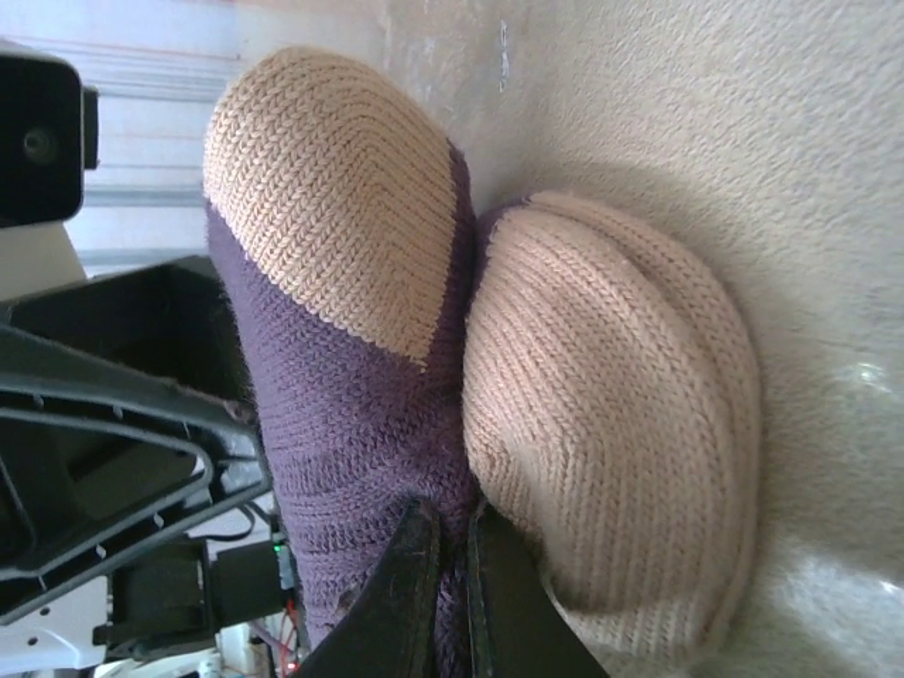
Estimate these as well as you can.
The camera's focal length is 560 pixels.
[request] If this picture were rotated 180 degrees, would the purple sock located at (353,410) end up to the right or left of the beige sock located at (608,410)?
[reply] Right
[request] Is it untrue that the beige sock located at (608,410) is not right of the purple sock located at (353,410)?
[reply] Yes
